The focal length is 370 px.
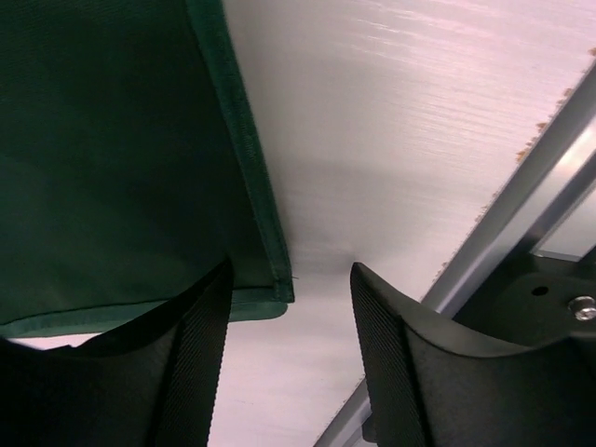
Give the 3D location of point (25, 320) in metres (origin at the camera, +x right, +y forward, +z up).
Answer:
(-0.126, 0.166, -0.044)

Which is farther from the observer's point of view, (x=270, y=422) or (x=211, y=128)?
(x=270, y=422)

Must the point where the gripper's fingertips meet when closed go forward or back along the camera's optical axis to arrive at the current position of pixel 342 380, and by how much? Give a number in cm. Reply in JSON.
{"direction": "forward", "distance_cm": 7.4}

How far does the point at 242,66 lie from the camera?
9.7 cm

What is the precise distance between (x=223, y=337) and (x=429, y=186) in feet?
0.292

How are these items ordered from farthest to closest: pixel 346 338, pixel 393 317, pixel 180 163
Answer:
1. pixel 346 338
2. pixel 180 163
3. pixel 393 317

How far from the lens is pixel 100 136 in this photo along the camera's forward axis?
108 millimetres

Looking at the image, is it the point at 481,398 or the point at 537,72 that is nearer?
the point at 481,398

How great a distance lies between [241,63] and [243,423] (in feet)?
0.864

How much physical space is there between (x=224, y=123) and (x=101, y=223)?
0.208 feet

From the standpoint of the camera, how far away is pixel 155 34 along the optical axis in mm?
89

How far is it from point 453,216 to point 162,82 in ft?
0.344

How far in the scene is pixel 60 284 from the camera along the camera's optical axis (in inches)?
6.03

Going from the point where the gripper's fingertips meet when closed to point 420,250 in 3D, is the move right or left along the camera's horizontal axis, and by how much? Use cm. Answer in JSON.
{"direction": "right", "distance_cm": 5.1}

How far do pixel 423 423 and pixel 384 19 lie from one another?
0.091 m

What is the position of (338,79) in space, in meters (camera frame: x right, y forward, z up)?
(0.011, 0.099, 0.040)

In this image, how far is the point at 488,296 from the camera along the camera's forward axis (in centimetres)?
16.0

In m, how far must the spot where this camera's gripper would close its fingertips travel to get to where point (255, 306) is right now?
0.024

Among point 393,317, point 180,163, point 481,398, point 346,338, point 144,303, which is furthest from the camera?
point 346,338

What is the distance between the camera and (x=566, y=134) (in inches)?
4.27

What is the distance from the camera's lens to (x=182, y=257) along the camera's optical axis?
14.2 centimetres

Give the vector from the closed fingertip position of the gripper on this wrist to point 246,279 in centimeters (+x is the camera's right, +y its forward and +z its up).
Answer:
(-1.8, 0.0, -0.4)

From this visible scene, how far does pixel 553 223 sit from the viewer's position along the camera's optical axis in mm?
132

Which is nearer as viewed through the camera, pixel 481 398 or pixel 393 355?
pixel 481 398

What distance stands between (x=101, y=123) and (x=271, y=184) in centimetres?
5.4

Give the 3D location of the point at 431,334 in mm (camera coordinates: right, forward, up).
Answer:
(28, 77, -23)

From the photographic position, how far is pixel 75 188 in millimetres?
122
